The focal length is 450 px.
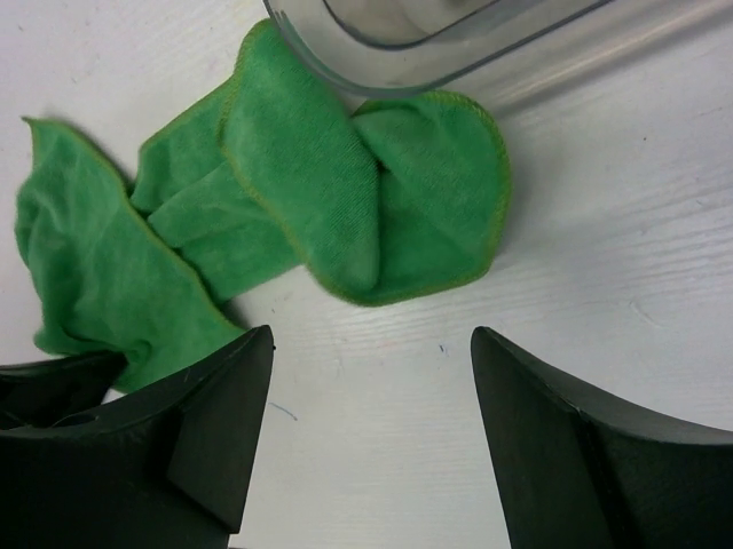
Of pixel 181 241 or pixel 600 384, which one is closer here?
pixel 600 384

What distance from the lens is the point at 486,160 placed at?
7.36 inches

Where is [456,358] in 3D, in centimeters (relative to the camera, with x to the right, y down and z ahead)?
(4.5, 4.3, 25.3)

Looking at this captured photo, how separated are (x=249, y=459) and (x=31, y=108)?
13.54 inches

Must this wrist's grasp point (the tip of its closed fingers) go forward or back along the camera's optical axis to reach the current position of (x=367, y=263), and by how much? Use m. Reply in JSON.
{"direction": "forward", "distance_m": 0.064}

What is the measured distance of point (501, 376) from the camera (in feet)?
0.378

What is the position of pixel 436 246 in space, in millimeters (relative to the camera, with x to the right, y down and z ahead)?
(29, -17, 213)

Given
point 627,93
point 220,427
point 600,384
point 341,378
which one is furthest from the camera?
point 341,378

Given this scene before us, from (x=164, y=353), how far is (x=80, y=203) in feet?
0.415

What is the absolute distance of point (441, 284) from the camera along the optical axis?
21.8cm

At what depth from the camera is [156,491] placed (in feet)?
0.232

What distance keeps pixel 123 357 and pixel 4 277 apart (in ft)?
0.574

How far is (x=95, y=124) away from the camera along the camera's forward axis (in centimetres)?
30.4

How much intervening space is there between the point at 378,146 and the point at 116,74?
0.654 ft

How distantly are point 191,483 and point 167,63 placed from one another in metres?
0.262

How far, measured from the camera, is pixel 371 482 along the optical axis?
311 mm

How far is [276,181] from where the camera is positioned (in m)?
0.213

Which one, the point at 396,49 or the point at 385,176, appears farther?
the point at 385,176

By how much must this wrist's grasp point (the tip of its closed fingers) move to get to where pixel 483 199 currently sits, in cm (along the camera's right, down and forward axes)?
(4.8, -5.3, 4.3)

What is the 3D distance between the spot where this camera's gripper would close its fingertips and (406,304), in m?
0.106

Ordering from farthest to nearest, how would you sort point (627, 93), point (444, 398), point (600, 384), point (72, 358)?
point (72, 358) > point (444, 398) > point (600, 384) > point (627, 93)

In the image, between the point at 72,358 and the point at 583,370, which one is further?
the point at 72,358

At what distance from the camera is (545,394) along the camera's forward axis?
0.287 ft

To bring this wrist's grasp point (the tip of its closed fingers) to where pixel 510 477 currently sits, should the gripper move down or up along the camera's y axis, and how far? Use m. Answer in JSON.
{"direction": "down", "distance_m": 0.029}

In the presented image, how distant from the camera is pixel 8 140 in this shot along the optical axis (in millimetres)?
346

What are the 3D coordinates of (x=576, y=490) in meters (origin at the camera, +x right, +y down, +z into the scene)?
(0.033, 0.034, 0.072)

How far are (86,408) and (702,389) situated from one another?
1.234 ft
